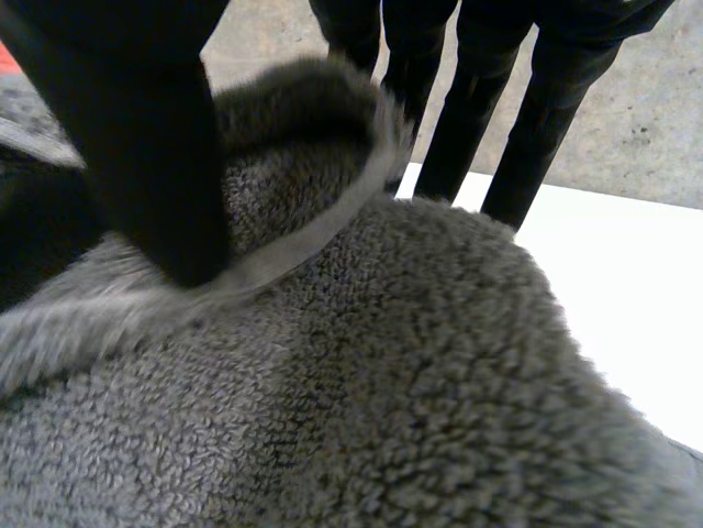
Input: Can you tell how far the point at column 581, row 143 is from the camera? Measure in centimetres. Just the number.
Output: 50.8
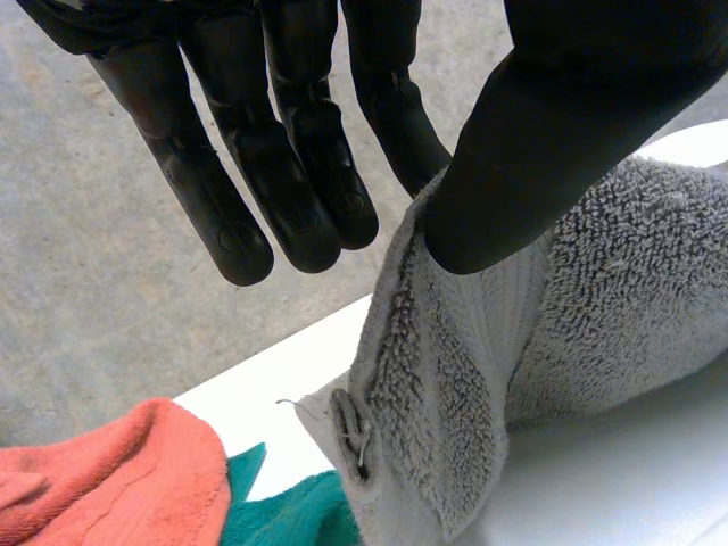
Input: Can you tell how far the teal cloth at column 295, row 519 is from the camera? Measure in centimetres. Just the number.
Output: 23.7
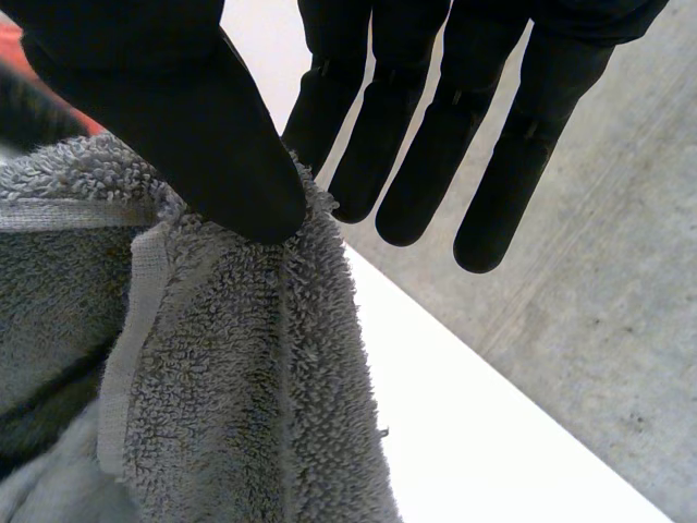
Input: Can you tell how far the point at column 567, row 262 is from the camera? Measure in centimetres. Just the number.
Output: 62.2
